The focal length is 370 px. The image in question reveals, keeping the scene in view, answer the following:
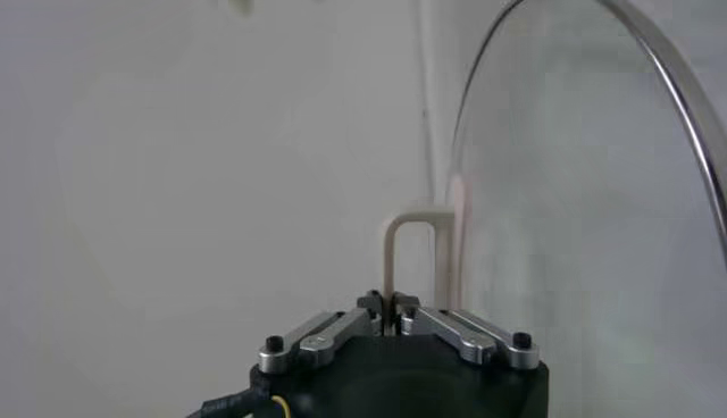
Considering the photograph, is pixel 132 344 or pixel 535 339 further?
pixel 132 344

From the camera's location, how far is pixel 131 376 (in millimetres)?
613

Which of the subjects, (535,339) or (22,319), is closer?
(535,339)

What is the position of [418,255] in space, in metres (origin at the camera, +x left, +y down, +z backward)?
(-0.083, 0.069, -0.607)

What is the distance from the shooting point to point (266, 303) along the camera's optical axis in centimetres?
60.9

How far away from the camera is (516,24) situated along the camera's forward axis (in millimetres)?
241

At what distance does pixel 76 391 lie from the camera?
612 mm

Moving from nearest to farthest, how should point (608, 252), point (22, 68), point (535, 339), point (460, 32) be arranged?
point (608, 252) < point (535, 339) < point (460, 32) < point (22, 68)

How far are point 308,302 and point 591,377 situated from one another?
1.537ft

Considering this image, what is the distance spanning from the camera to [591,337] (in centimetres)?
19.5

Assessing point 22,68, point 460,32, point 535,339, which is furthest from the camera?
point 22,68

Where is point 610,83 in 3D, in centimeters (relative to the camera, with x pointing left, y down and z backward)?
(-10.6, -5.6, -16.1)

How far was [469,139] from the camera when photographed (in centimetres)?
37.0

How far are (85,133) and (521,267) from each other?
649mm

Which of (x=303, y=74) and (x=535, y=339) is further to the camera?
(x=303, y=74)

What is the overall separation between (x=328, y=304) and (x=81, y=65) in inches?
20.99

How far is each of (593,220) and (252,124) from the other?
1.683 ft

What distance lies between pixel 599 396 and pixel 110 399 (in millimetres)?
724

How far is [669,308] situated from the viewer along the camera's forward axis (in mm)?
142

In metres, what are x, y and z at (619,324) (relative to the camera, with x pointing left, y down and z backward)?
(-0.117, 0.052, -0.172)

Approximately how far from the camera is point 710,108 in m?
0.117

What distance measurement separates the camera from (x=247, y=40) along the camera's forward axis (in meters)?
0.569

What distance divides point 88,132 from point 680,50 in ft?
2.317
